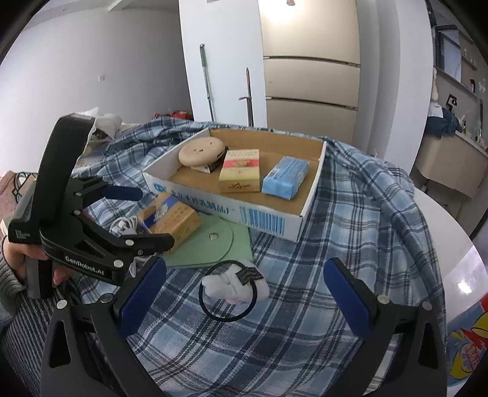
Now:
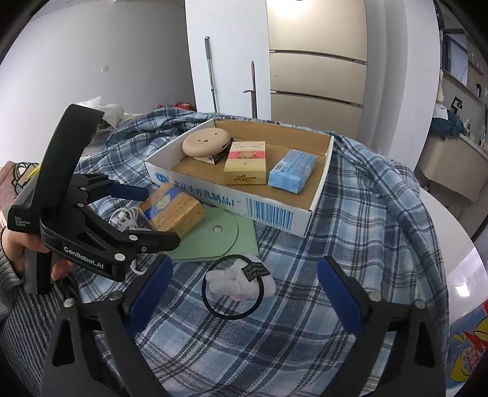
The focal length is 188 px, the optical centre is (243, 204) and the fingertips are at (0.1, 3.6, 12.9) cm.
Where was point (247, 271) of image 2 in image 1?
[241, 275]
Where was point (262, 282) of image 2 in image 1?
[255, 285]
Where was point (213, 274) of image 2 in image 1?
[208, 279]
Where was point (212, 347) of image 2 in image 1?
[209, 349]
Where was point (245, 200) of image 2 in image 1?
[239, 208]
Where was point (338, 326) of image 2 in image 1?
[331, 327]
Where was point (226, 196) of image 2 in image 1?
[221, 204]
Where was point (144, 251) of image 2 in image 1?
[140, 254]
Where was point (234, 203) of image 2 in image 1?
[228, 211]
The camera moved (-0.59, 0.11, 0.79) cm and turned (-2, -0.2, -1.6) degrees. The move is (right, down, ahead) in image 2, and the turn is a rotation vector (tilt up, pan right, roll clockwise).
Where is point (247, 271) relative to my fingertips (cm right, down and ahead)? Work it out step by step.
Same point in image 1: (241, 275)
Lens distortion: small
With the camera's turn undone = (241, 275) rotated by (2, 0.2, 1.6) degrees = (240, 268)
Disparity in x = 240 - 247 = -7 px, too small to triangulate
Depth ≈ 13.9 cm
Right of the camera ≈ 0.3 cm
Down from the camera ≈ 5.2 cm
Offset = (right, down, depth) - fingertips = (0.3, 5.2, 13.9) - (0.1, 3.6, 12.9) = (0.2, 1.6, 1.0) cm
Between the fingers? maybe
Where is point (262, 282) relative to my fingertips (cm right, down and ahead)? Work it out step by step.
Same point in image 1: (255, 285)
Lens distortion: small
With the camera's turn undone = (255, 285) rotated by (2, 0.2, 1.6) degrees = (253, 278)
Disparity in x = 253 - 262 = -9 px, too small to triangulate
Depth ≈ 13.2 cm
Right of the camera ≈ 1.5 cm
Down from the camera ≈ 5.8 cm
Offset = (right, down, depth) - fingertips = (1.5, 5.8, 13.2) - (0.1, 3.6, 12.9) = (1.4, 2.2, 0.3) cm
Between the fingers? no
